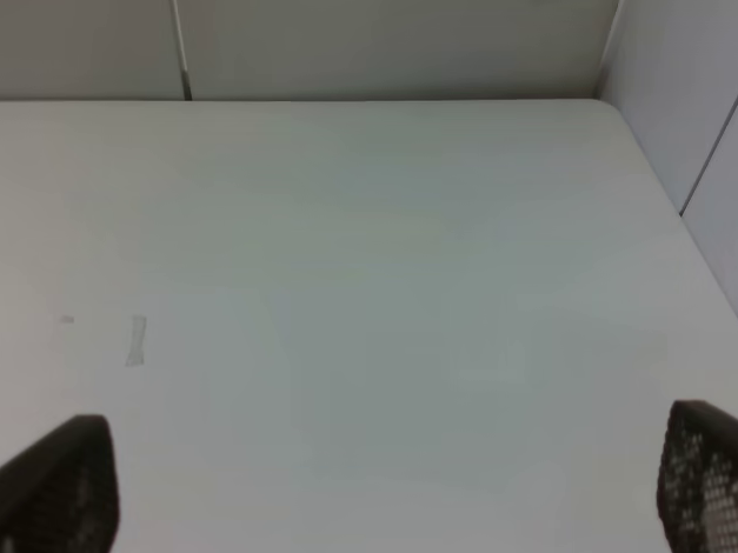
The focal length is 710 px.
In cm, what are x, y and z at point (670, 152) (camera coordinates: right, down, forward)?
(25.6, -10.6, 61.5)

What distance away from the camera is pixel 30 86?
2.280 feet

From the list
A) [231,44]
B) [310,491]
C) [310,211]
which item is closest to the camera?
[310,491]

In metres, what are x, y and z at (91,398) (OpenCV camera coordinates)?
(-0.167, 0.073, 0.434)

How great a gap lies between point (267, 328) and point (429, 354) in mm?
109

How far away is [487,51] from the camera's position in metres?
0.718

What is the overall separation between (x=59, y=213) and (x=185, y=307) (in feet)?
0.484

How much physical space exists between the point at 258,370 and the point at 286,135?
269mm

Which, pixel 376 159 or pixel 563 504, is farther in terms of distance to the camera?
pixel 376 159

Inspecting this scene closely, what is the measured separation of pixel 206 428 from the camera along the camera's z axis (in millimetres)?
424

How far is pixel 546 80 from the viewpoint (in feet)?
2.455

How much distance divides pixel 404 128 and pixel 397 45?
0.313 ft

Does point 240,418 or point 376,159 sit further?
point 376,159

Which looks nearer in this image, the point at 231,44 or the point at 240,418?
the point at 240,418

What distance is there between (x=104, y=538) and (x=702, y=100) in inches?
22.69

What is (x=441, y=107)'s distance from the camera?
698 millimetres

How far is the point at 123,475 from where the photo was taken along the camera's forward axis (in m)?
0.399

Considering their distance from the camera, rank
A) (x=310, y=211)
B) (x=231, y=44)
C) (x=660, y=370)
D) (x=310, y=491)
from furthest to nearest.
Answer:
(x=231, y=44) → (x=310, y=211) → (x=660, y=370) → (x=310, y=491)

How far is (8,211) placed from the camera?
1.823 feet

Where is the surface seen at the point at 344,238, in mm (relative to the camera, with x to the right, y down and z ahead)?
(-19, -29, 551)

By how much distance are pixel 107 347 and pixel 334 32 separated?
1.254ft

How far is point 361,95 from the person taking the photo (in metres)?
0.738

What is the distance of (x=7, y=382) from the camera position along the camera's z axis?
436mm
